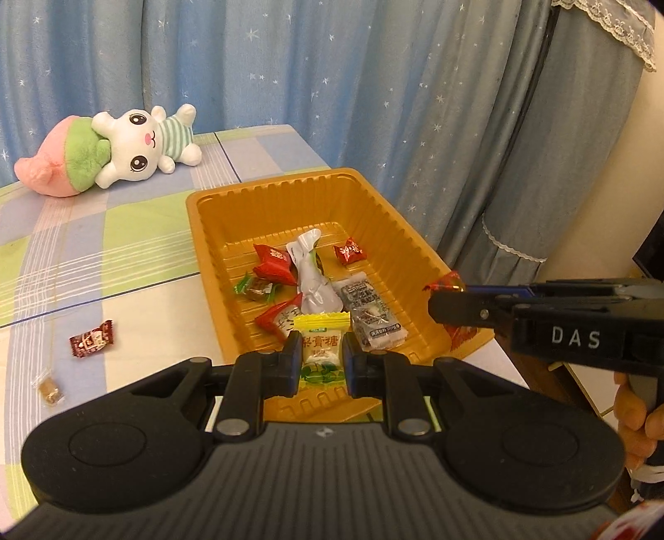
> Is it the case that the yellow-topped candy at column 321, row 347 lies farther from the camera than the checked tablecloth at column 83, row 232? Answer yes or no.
No
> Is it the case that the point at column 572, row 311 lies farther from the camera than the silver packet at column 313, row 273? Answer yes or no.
No
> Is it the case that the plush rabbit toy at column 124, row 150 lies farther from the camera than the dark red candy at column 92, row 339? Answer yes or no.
Yes
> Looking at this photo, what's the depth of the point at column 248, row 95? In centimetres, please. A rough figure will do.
That's 63 centimetres.
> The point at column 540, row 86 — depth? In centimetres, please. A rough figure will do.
Close to 75 centimetres.
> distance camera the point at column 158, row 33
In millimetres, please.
The camera is 432 millimetres from the point at column 158, row 33.
